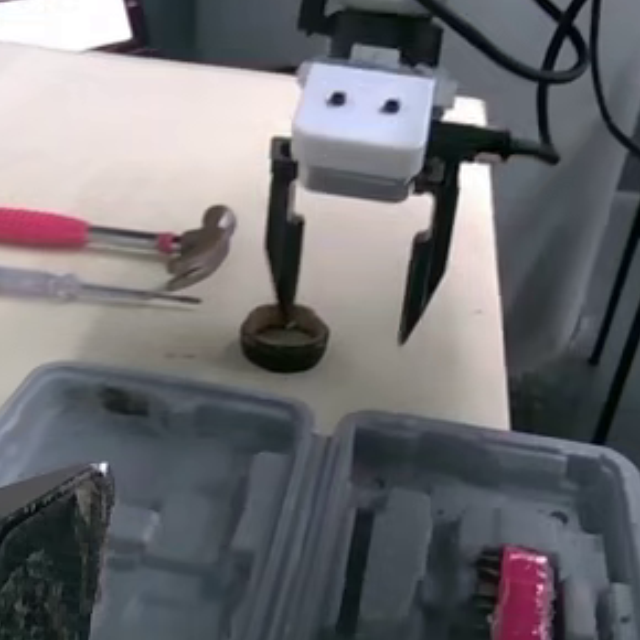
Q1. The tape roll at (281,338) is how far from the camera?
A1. Relative to the camera, the tape roll at (281,338) sits at a depth of 15.5 in.

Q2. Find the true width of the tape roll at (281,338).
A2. From the image, the width of the tape roll at (281,338) is estimated at 1.6 in.

